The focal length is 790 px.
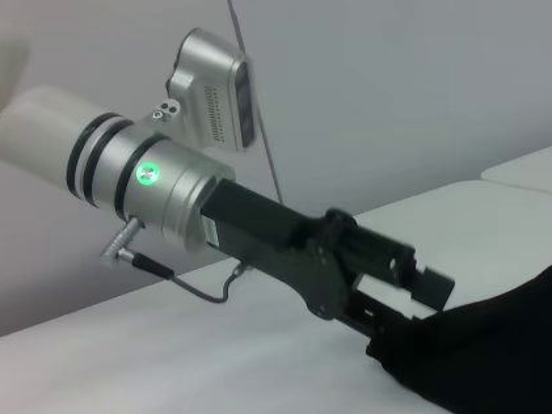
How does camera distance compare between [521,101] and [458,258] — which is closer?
[458,258]

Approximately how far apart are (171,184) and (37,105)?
9.4 centimetres

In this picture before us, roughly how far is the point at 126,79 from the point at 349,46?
23.8 centimetres

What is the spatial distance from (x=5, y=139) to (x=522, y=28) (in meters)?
0.64

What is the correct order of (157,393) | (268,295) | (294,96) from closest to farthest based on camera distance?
(157,393), (268,295), (294,96)

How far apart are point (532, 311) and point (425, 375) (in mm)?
95

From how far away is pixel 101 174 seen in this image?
0.48m

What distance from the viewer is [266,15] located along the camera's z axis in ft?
2.71

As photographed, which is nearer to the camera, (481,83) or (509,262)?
(509,262)

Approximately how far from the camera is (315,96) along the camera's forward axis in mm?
858

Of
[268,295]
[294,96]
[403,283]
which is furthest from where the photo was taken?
[294,96]

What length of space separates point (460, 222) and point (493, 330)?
0.26 m

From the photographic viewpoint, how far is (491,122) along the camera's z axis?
3.036 feet

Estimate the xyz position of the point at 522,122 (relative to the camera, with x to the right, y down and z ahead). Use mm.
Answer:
(296, -102, 937)

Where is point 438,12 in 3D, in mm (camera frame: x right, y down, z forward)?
(181, -217, 877)

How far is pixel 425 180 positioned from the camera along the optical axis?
91.7 centimetres

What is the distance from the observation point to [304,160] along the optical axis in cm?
87.1

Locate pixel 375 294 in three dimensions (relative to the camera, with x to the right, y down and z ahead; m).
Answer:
(0.077, 0.068, 0.613)

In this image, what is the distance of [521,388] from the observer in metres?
0.42

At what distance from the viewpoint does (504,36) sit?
906 mm

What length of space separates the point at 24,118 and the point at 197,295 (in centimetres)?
27.5

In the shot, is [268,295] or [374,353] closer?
[374,353]

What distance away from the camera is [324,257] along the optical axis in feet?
1.45
